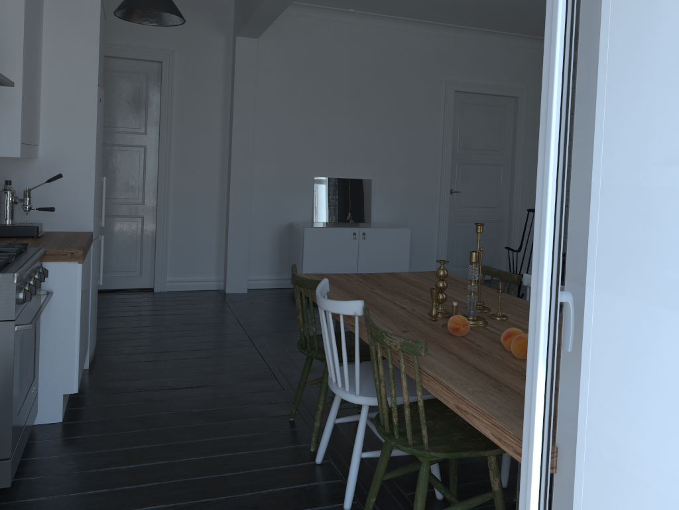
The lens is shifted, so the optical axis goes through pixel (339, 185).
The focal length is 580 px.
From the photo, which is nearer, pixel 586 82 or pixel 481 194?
pixel 481 194

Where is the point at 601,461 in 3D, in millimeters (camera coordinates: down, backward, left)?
(6303, -13359, -5985)

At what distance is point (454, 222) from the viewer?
23.7 feet

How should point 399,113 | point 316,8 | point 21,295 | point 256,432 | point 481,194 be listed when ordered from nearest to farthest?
point 21,295
point 256,432
point 316,8
point 399,113
point 481,194

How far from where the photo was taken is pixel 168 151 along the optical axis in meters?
5.98

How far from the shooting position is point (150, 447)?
274 cm

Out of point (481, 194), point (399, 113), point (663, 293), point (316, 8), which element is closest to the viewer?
point (316, 8)

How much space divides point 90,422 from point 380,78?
4.82 meters

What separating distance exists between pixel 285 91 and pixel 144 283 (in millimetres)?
2516

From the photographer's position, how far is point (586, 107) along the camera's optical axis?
15099mm

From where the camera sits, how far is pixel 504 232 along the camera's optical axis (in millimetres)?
7478

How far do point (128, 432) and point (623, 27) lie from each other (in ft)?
50.8

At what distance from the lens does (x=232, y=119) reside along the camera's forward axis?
19.8 feet

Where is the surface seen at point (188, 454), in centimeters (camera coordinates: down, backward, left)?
(124, -269, 70)

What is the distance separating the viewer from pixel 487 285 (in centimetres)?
716

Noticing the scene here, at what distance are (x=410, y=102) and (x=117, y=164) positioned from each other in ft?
10.9

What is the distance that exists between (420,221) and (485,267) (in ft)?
11.8

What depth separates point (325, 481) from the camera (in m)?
2.51

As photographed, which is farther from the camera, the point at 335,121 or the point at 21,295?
the point at 335,121

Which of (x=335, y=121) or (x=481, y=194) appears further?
(x=481, y=194)

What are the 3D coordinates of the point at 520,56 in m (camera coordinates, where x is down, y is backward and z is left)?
(-1.62, -7.38, -2.29)

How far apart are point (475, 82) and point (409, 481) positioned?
17.9ft

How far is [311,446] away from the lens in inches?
109
